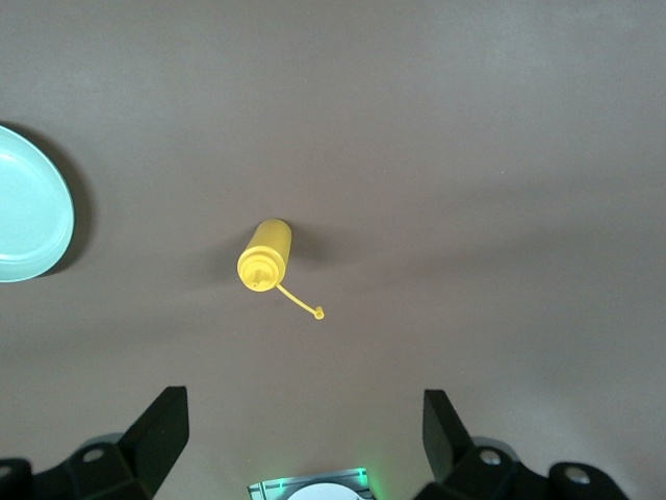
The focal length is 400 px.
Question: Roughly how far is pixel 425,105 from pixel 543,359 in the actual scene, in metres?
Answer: 0.428 metres

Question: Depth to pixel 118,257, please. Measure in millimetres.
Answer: 532 millimetres

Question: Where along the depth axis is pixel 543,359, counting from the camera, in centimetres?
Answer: 62.3 centimetres

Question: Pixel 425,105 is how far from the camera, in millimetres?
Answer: 497 millimetres

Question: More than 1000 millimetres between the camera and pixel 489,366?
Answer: no

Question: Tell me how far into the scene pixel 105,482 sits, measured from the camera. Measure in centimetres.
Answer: 9.6 centimetres

